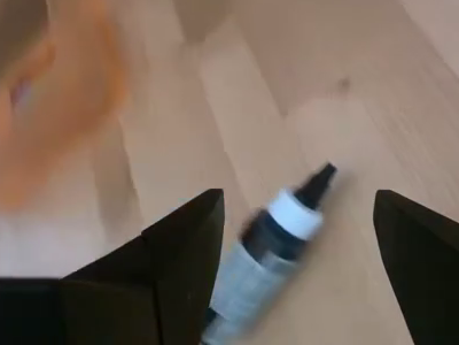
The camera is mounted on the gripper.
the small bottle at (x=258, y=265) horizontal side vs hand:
Left.
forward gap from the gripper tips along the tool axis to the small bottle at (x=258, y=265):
6 cm.
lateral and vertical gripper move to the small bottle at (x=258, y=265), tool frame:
Left 1 cm, down 7 cm.
